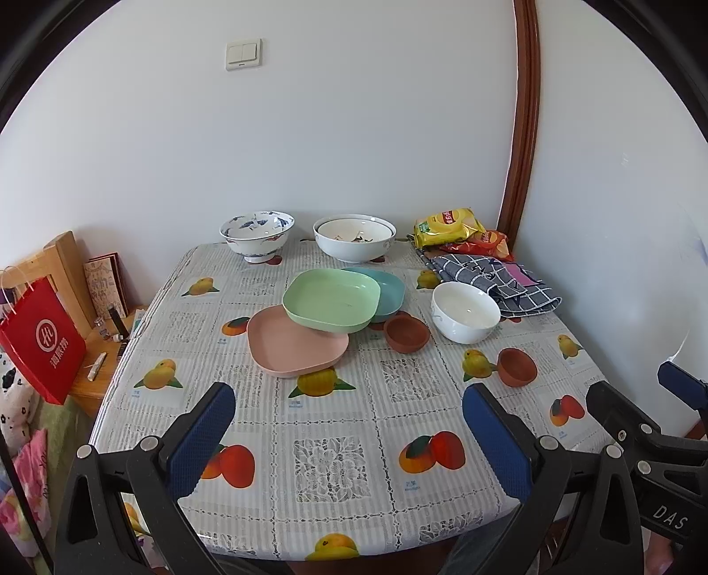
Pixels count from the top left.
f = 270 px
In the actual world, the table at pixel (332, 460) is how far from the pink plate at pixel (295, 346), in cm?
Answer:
18.4
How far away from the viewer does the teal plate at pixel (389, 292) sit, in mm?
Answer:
515
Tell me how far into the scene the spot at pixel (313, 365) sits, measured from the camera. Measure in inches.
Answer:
13.9
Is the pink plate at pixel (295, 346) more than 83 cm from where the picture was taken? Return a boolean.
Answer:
false
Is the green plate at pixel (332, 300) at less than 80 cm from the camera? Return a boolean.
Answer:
true
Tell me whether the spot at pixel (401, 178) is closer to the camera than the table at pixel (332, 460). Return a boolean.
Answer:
false
